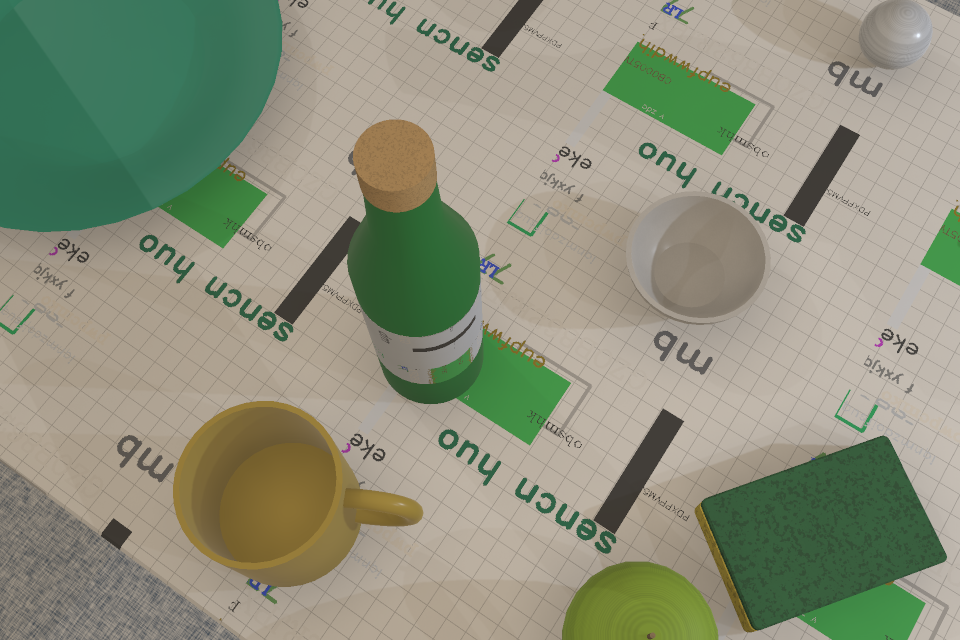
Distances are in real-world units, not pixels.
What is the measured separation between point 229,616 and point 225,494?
65mm

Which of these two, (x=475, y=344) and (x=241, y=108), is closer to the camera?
(x=475, y=344)

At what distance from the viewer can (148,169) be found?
0.625 metres

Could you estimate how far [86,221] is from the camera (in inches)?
23.64

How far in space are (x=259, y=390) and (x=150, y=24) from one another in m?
0.264

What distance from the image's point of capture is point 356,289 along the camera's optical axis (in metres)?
0.456

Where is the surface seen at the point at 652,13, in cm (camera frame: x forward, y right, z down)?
(67.1, 11.3, -20.1)

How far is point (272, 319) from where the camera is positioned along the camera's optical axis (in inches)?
23.64

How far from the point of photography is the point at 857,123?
64.0cm

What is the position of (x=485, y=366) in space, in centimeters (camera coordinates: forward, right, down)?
(58.8, 0.3, 2.7)

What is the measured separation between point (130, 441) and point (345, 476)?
15.2 cm

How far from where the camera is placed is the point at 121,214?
60.1 centimetres

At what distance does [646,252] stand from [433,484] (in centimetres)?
18.3

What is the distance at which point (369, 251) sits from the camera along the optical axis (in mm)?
430

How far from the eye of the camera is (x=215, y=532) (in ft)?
1.770

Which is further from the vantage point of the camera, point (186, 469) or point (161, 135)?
point (161, 135)

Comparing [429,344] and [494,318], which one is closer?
[429,344]
